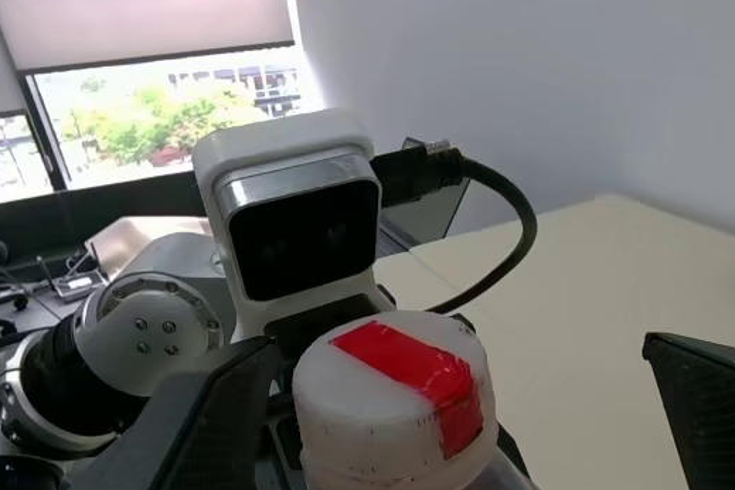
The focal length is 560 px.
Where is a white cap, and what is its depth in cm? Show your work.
Pixel: (392, 388)
Endpoints: (298, 422), (494, 396)
Size in the image = √((494 − 298)² + (422 − 396)²) = 198 px
Actual size ≈ 3.5 cm
Distance = focal length × actual size ÷ size in the image = 560 × 3.5 ÷ 198 = 9.9 cm
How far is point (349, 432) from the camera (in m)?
0.092
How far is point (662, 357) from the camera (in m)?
0.099
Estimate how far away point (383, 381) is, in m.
0.097
